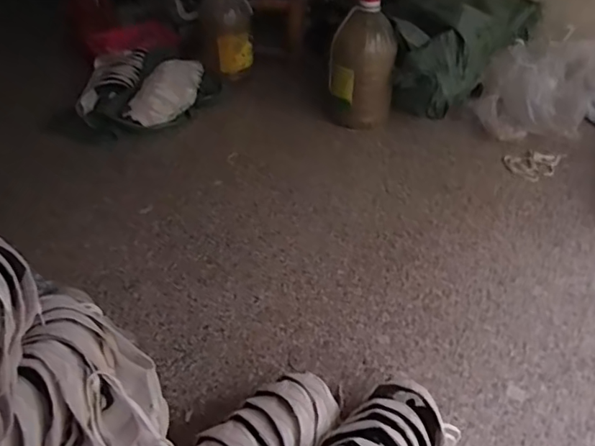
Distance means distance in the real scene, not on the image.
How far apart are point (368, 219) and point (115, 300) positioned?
2.066 feet

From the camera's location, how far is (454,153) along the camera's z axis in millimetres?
1573

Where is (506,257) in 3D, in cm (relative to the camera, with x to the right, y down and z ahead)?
(46.7, 7.7, 123.6)

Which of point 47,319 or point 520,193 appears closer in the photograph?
point 47,319

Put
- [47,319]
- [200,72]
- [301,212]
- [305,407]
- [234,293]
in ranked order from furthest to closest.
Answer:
[200,72], [301,212], [234,293], [305,407], [47,319]

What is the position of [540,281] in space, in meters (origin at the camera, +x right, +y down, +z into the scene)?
(0.518, 0.125, 1.185)

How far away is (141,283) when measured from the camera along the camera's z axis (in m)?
1.112

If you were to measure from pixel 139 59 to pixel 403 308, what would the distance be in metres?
1.190

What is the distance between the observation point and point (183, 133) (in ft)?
5.161

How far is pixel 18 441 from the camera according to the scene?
51.2 cm

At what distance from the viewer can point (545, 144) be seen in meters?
1.605

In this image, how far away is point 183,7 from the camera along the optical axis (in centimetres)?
207.9

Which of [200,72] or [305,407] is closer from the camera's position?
[305,407]

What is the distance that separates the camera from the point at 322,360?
1.017 meters

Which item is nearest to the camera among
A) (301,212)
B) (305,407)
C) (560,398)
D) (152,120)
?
(305,407)

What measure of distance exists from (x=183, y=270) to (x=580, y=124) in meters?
1.245

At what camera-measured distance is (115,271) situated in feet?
3.799

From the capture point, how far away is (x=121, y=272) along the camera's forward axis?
1.117 metres

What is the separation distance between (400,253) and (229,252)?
1.283 ft

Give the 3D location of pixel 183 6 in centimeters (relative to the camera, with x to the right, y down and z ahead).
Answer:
(-44.7, -85.2, 207.6)

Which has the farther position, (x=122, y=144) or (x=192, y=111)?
(x=192, y=111)

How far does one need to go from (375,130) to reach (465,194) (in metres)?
0.383

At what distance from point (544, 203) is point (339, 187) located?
52.1 centimetres
